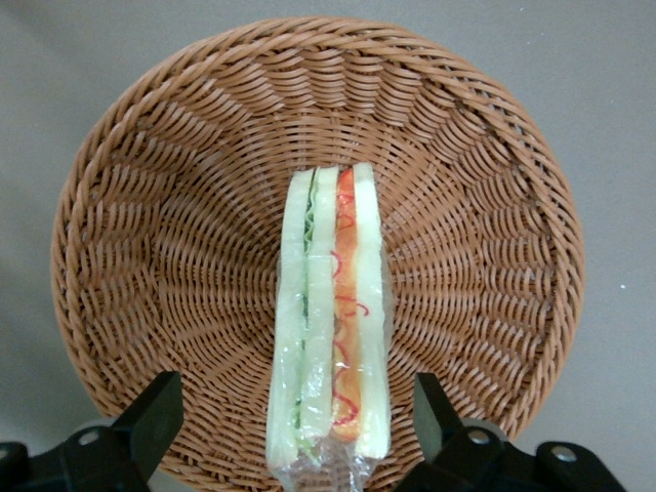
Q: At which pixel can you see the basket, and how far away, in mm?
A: (154,236), 257mm
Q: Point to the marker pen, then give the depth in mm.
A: This photo doesn't show any marker pen.
